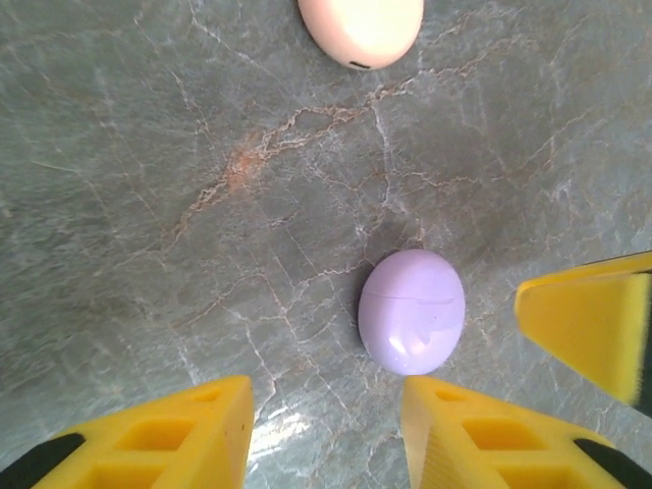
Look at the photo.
(1) Please estimate how far the spot at pixel (x=292, y=388) lies from the pink case located at (x=362, y=29). Tell me briefly.
Solution: Around 12.5 centimeters, point to point.
(2) Please estimate how far the spot at pixel (x=55, y=129) lies from the lilac case located at (x=412, y=311). Tell me briefly.
Solution: Around 12.2 centimeters, point to point.
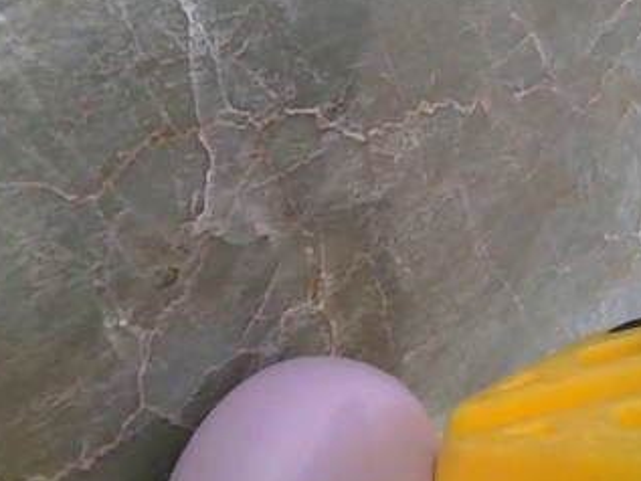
(3) Please estimate how far the spot at pixel (x=607, y=156) lies from the spot at pixel (x=132, y=221). Tell me briefly.
Solution: Around 12.2 centimeters, point to point.
(4) Please estimate how far the spot at pixel (x=94, y=251) lies from the spot at pixel (x=27, y=279). Tell me briefly.
Solution: Around 0.9 centimeters, point to point.
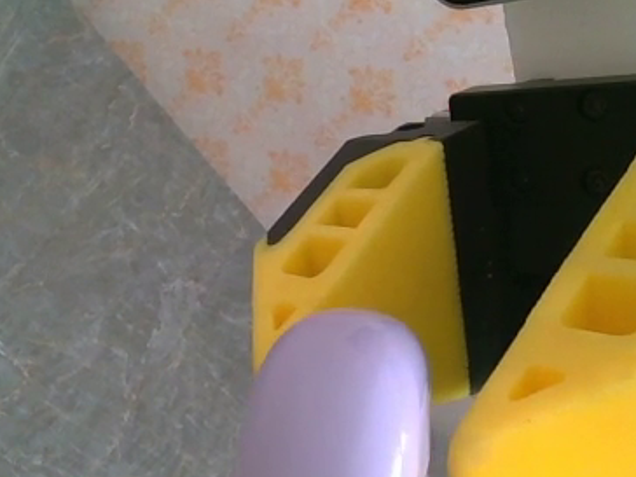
(5) Please estimate how far the spot at pixel (x=400, y=360) lies from the spot at pixel (x=458, y=109). Tell me briefly.
Solution: Around 9.5 centimeters, point to point.
(6) Please estimate how far the spot at pixel (x=402, y=341) lies from the spot at pixel (x=621, y=261). Tell me briefly.
Solution: Around 3.6 centimeters, point to point.
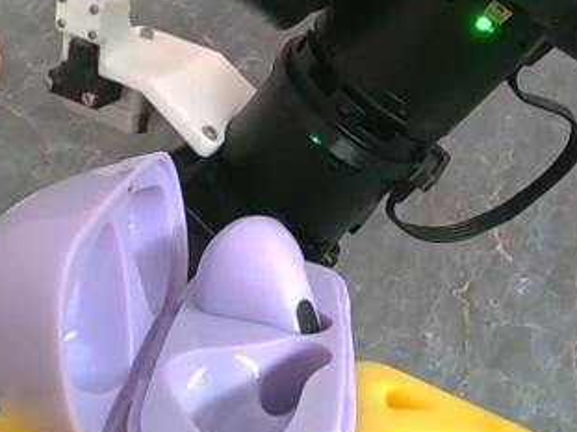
(7) Please estimate how far the spot at pixel (x=440, y=54) lies from the spot at pixel (x=518, y=240). Tell me briefly.
Solution: Around 25.9 centimeters, point to point.
(8) Please estimate how far the spot at pixel (x=210, y=395) lies from the spot at pixel (x=69, y=169). Tell me briefly.
Solution: Around 32.1 centimeters, point to point.
